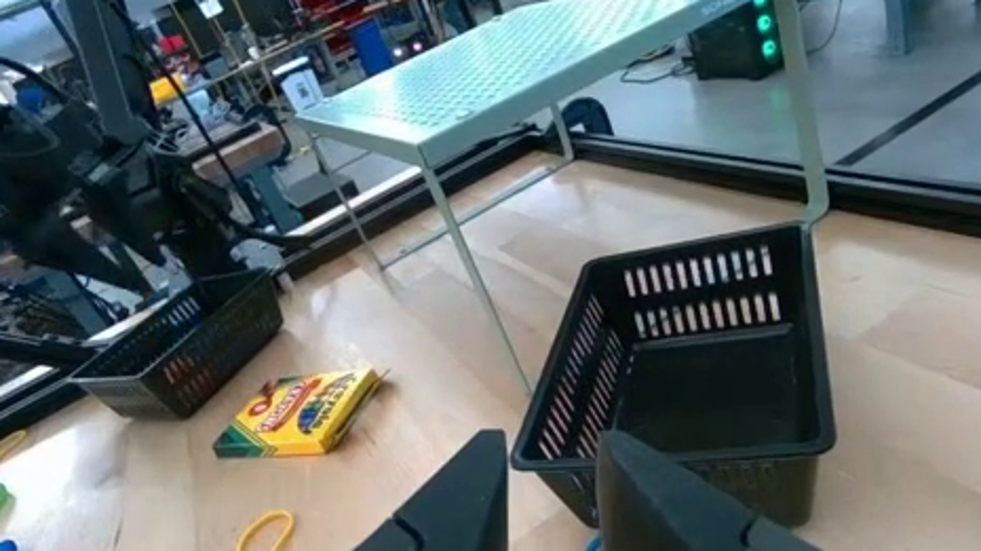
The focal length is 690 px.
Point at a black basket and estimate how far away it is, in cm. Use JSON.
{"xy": [688, 355], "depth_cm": 35.6}
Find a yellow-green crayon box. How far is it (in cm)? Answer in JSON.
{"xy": [294, 421], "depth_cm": 44.1}
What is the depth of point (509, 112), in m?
0.31
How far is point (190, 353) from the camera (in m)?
0.53
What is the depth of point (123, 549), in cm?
41.1
